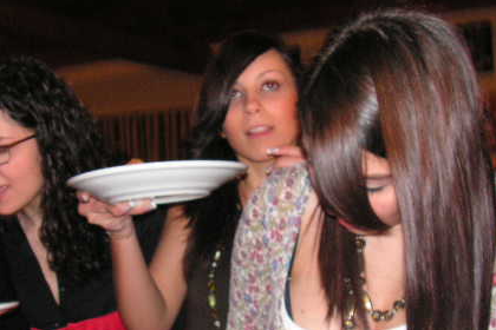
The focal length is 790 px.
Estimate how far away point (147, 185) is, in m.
1.143
